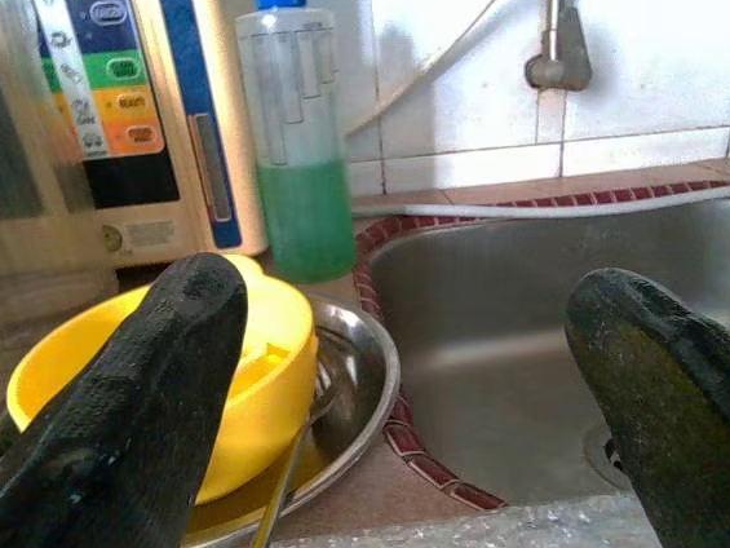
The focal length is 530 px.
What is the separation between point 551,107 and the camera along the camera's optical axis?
0.529 meters

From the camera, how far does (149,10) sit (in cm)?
29.7

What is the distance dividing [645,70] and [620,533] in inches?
20.40

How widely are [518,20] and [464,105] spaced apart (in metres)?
0.094

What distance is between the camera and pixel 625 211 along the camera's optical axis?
475mm

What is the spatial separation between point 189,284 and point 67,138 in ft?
0.960

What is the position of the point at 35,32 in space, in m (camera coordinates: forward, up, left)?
(0.286, 0.134, 0.183)

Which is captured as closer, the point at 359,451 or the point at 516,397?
the point at 359,451

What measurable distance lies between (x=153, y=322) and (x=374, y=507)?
14.4cm

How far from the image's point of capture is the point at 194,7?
11.75 inches

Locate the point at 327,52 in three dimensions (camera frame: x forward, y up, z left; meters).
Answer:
(0.319, 0.138, 0.023)

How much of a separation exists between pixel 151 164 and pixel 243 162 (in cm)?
5.8

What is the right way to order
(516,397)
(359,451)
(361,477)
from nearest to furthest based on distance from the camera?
(359,451), (361,477), (516,397)

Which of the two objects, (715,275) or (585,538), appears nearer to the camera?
(585,538)

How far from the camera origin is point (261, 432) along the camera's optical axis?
18.0 cm

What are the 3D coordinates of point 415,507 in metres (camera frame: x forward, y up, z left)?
(0.190, -0.085, -0.018)

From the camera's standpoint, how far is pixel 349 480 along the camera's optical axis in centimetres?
20.3

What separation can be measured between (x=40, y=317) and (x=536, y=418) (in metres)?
0.383

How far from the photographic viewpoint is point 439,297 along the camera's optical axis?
1.609 feet

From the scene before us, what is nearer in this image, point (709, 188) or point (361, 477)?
point (361, 477)

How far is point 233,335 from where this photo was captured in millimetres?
93

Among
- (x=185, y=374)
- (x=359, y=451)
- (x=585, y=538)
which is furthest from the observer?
(x=359, y=451)

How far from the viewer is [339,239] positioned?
368 mm
